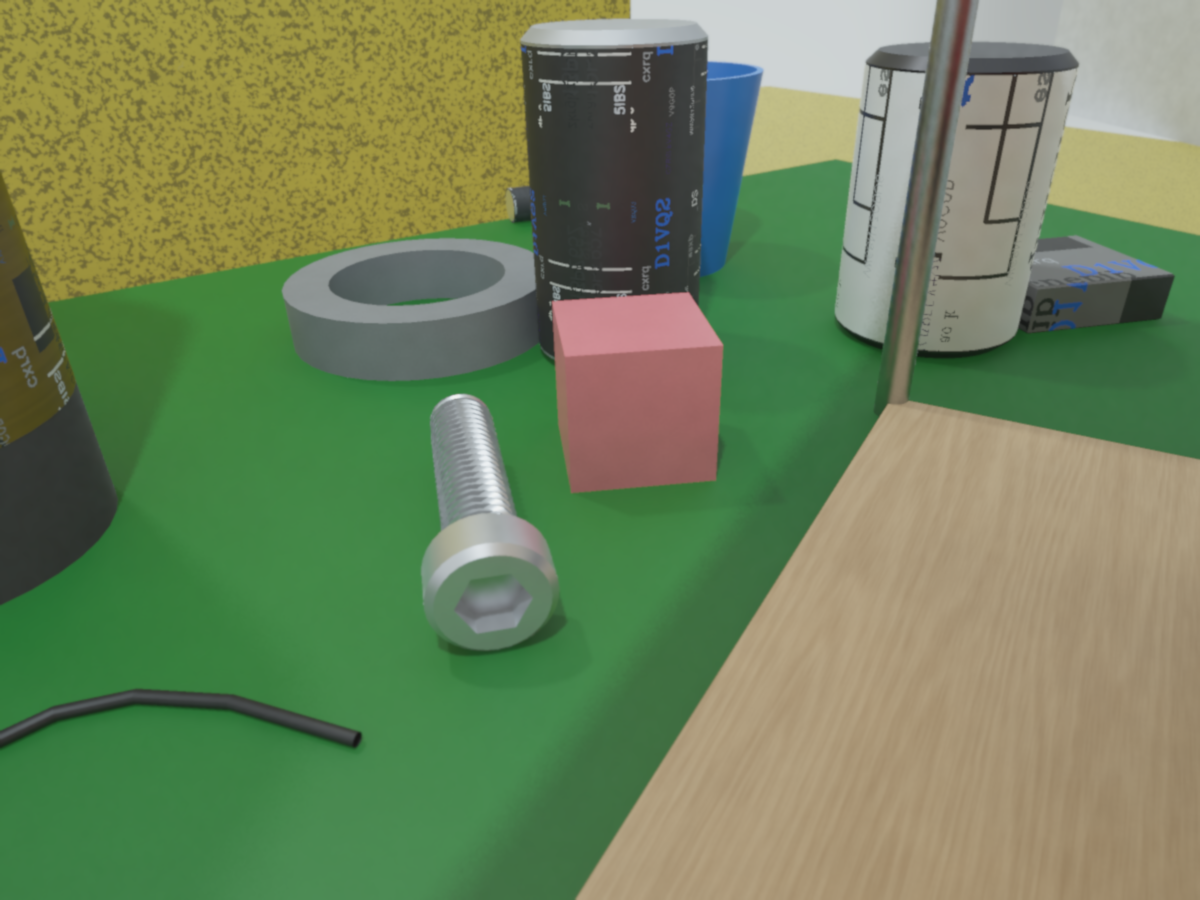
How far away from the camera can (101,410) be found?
0.319m

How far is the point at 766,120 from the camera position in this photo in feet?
15.499

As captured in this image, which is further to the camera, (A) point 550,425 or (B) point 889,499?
(A) point 550,425

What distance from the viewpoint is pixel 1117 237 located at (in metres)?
0.480

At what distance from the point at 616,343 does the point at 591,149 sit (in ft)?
0.273

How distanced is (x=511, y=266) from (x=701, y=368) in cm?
16.2

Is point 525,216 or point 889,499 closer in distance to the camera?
point 889,499

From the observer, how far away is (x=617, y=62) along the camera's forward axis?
275 millimetres

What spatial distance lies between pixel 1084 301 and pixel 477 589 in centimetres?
29.8

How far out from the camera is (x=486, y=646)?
199 millimetres

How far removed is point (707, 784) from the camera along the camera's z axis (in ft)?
0.530

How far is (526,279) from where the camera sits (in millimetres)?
365

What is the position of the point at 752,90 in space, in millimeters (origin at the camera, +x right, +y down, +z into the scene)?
(71, -167, 396)

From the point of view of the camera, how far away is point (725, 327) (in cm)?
37.6

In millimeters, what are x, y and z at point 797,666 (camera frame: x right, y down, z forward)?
(43, 48, 188)

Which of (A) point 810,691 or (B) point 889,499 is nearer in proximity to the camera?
(A) point 810,691

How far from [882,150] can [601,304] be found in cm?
13.0

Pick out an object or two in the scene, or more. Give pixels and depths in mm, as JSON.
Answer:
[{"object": "bolt", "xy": [485, 554], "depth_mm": 187}, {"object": "box", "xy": [1090, 287], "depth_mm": 357}]
